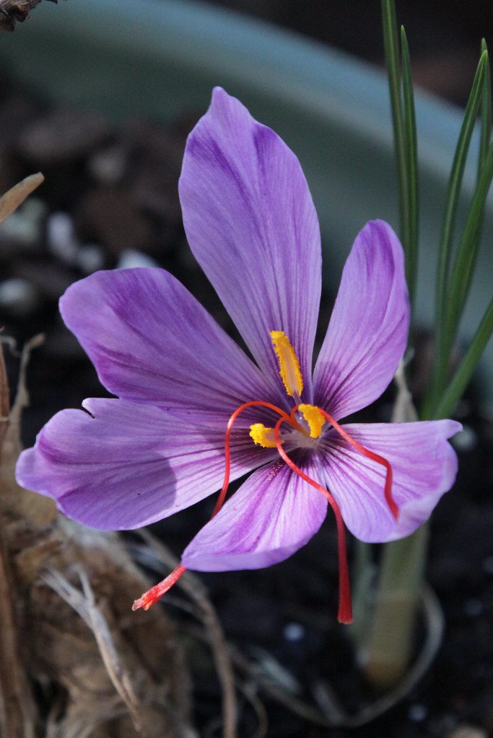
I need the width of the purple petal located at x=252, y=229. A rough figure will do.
13 mm

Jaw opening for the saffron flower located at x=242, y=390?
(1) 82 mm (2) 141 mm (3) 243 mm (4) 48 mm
4

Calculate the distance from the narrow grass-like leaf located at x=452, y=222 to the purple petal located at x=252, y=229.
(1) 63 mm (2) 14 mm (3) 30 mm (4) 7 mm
3

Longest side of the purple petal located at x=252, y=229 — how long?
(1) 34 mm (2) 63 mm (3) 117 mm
1

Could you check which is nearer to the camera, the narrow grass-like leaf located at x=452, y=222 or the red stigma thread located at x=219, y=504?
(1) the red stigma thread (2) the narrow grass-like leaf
1

